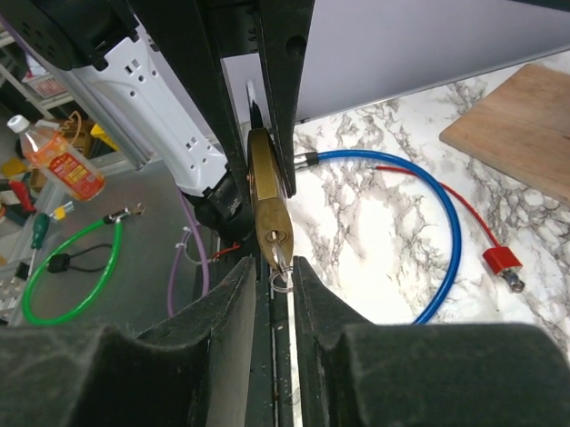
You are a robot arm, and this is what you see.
Can you tell how much farther the camera is from the spot at <476, 247> than from the spot at <72, 55> in centimeters?

About 14.4 cm.

depth from camera for the spot at <491, 371>
[centimeters]

Estimated at 3.1 cm.

What's the camera's distance to the spot at <462, 246> in centimeters?

About 47.5 cm.

The spot at <124, 323> — depth in centimeters?

Looks like 56.8 cm.

Need the closer of the spot at <27, 178> and the spot at <386, 331> to the camera.

The spot at <386, 331> is closer to the camera.

Distance, the spot at <386, 331> to the spot at <27, 178> in centimeters?

About 246.9 cm, straight-line.

Next, the distance between the spot at <476, 247> and the spot at <462, 246>. [centimeters]

1.8 cm or so.

